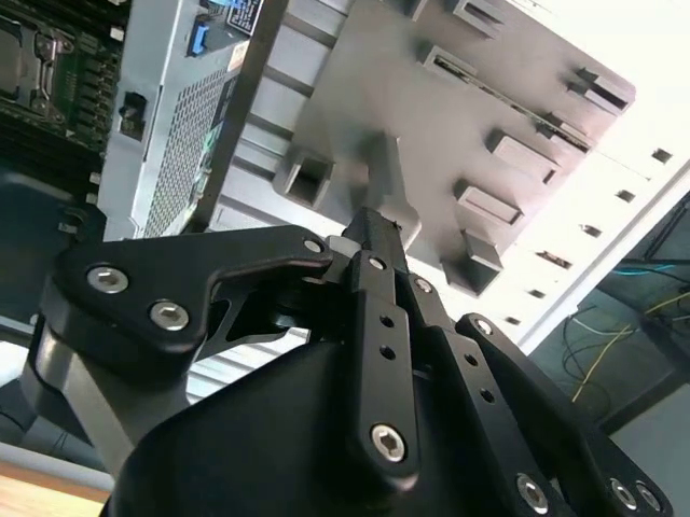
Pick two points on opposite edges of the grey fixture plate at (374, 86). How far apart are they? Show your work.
Physical span ≈ 21.3 cm
Opposite edges: (326, 66), (563, 180)
Span in the image = √((563 - 326)² + (180 - 66)²) = 263 px
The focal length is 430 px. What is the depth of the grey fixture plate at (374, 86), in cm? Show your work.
Depth = focal length · physical span / span in the image = 430 · 21.3 / 263 = 34.8 cm
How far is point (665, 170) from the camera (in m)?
0.35
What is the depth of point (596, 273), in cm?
40.9
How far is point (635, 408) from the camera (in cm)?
165.0
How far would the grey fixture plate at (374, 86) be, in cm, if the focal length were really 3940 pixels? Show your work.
Depth = focal length · physical span / span in the image = 3940 · 21.3 / 263 = 319.1 cm
